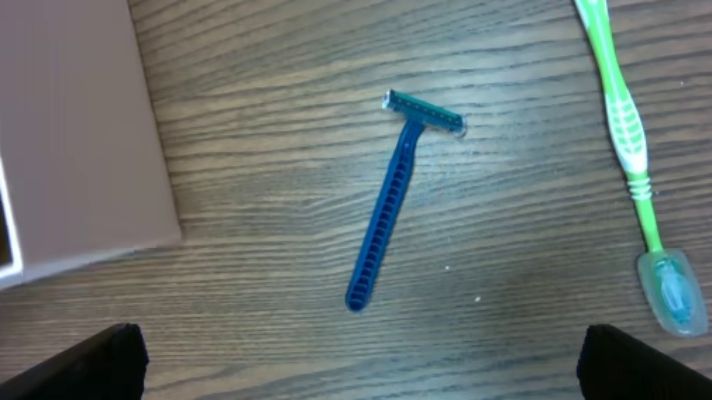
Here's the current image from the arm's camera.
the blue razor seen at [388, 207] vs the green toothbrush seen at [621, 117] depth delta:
4 centimeters.
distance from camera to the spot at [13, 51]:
20 centimeters.
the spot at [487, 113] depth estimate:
23 centimeters.
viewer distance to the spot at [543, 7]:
22 centimeters.
